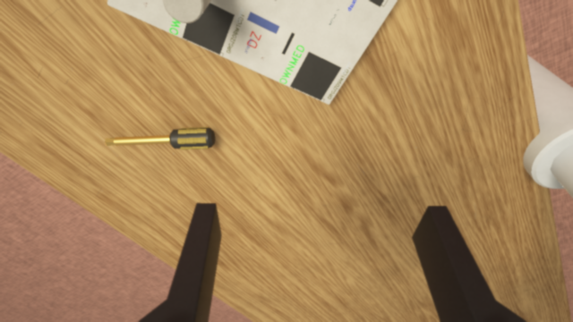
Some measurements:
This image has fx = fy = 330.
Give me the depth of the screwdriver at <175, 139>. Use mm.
332 millimeters.
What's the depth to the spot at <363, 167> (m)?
0.378 meters.
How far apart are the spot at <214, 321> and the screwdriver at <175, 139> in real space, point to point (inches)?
77.6 inches.
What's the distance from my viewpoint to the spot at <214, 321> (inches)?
78.8 inches.
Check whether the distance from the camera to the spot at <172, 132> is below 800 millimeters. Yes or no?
Yes.
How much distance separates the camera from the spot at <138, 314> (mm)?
1955 millimeters.
